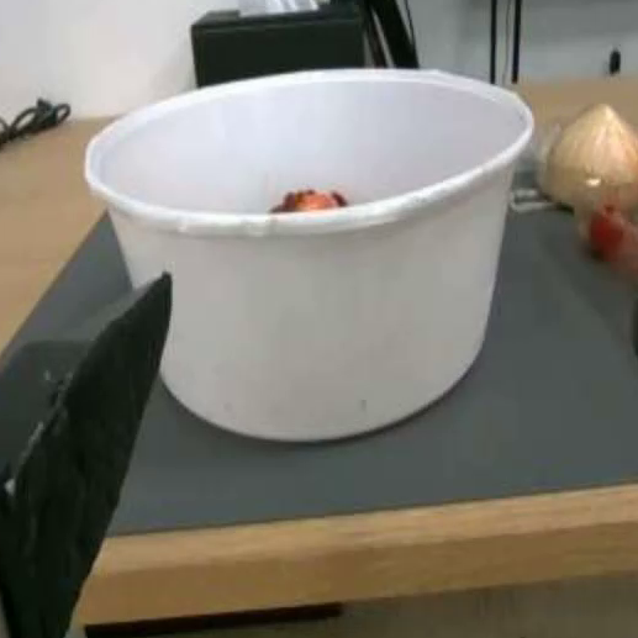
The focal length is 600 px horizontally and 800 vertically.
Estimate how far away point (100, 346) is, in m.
0.099
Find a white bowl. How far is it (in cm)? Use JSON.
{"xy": [323, 325], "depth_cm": 25.7}
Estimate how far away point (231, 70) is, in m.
0.699
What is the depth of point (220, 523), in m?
0.258
